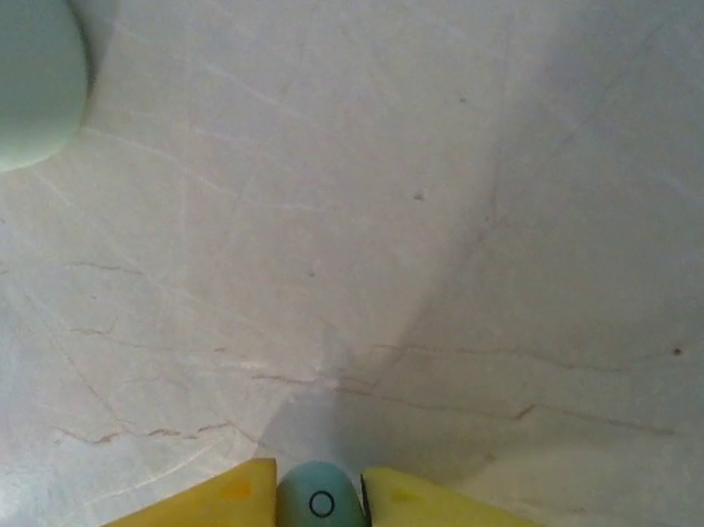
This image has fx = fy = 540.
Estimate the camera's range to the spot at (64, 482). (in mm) ~151 mm.
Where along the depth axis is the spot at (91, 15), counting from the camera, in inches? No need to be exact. ~4 in.
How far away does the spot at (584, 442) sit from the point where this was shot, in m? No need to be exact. ~0.08 m.
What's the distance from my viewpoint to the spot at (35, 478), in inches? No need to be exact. ~6 in.
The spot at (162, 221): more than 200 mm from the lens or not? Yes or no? No.
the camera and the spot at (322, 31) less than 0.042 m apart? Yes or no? No.
